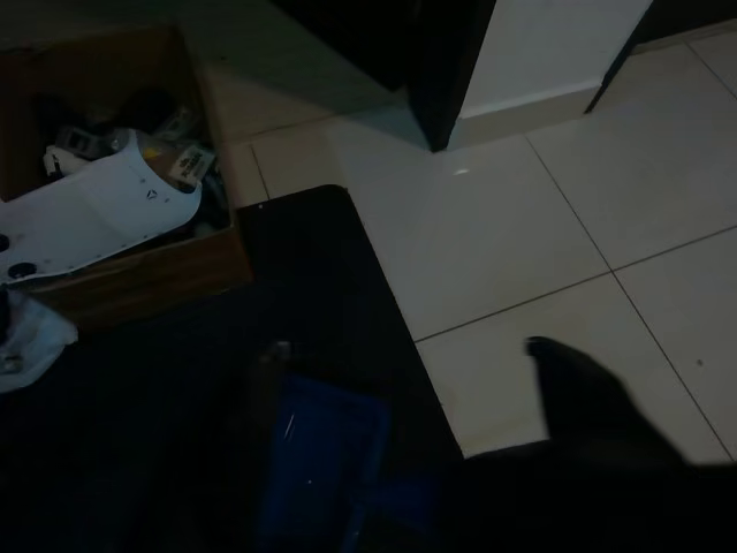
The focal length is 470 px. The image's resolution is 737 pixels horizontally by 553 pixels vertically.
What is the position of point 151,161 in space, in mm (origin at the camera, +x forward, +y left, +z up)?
(529, 239, 126)

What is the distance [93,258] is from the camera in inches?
17.37

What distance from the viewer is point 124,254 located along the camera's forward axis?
46.9 cm

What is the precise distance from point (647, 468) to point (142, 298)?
1.718 ft

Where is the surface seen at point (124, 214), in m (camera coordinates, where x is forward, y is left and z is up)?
(0.502, 0.255, 0.063)

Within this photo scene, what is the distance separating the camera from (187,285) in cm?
52.0

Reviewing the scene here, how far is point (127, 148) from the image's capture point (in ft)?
1.734

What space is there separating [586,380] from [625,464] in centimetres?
2.5

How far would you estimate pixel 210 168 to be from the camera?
1.805 ft

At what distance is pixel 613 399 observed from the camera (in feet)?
0.323

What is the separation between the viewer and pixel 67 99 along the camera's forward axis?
0.621m

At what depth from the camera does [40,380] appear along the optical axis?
51.5cm

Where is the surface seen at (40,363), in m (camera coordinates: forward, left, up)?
(0.513, 0.352, -0.099)

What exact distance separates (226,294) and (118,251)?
0.144 metres

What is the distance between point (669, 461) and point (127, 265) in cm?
46.8

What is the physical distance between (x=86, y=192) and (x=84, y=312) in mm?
129

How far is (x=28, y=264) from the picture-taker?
436mm

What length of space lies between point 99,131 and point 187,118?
4.42 inches
